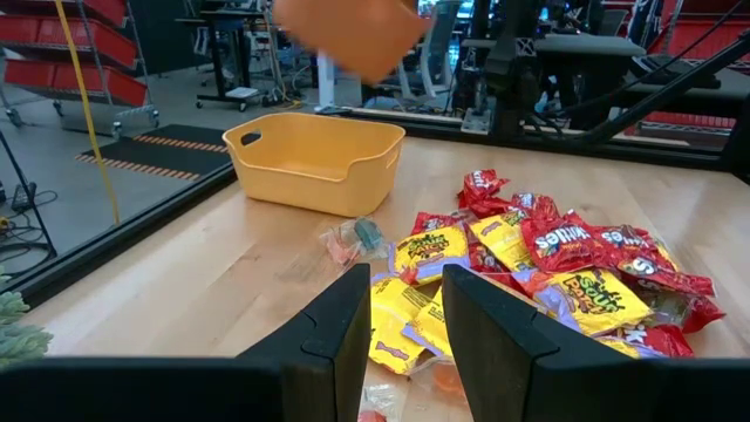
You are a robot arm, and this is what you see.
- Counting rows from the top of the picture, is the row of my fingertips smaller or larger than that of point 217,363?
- The row number is smaller for the fingertips.
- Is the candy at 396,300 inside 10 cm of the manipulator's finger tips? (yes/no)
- No.
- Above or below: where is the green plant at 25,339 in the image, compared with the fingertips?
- The green plant at 25,339 appears below the fingertips in the image.
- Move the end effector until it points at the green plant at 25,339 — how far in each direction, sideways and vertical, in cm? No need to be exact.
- Depth aside, aligning with the green plant at 25,339 needs a move of 17 cm left and 6 cm down.
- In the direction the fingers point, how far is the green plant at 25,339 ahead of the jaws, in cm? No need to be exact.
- Projected onto the approach axis, the distance from the fingertips to the green plant at 25,339 comes to 4 cm.
